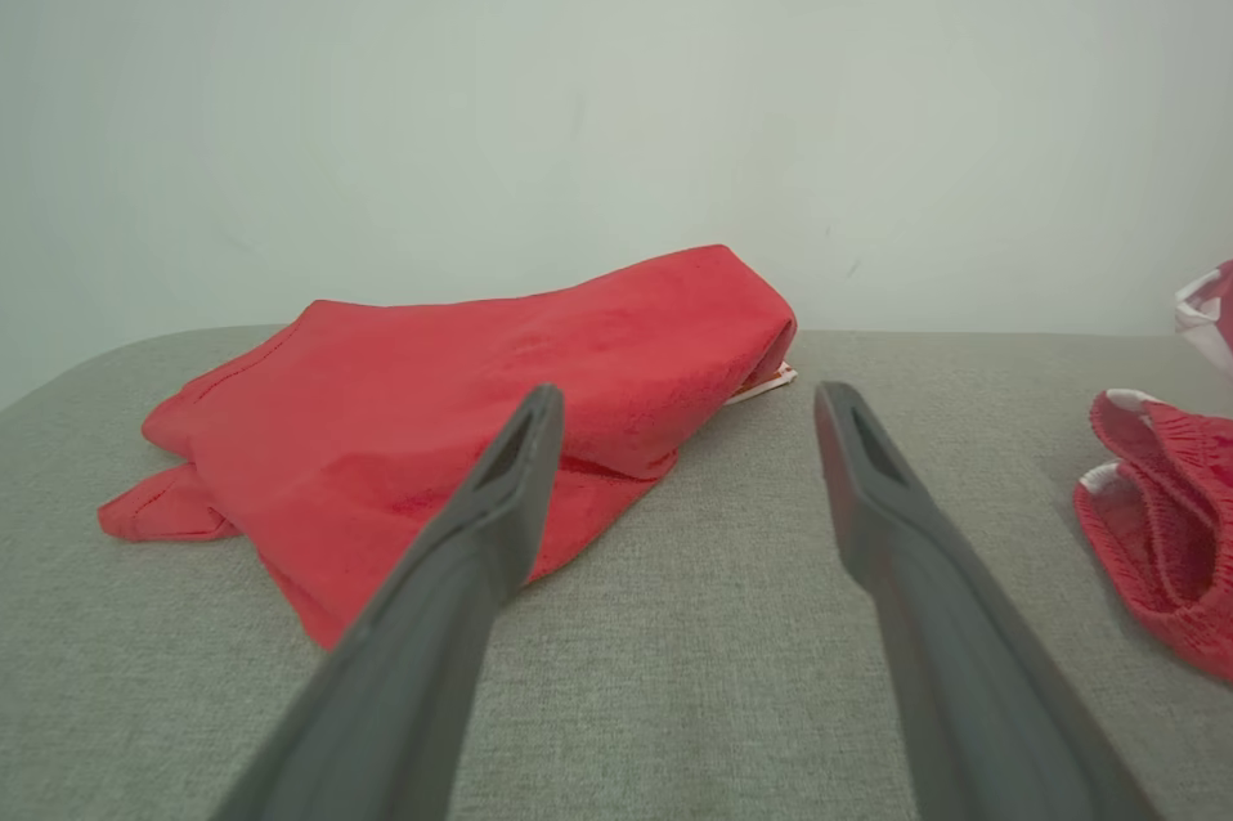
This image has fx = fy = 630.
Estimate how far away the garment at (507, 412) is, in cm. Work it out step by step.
Actual size: about 30.3 cm
Edges: (128, 538), (793, 318)
Size in pixels = sqrt((793 - 128)^2 + (538 - 318)^2) = 700 px
Depth = focal length * actual size / size in pixels = 630 * 30.3 / 700 = 27.3 cm
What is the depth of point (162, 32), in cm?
49.9
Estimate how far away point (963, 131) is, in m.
0.579
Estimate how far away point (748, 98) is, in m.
0.554
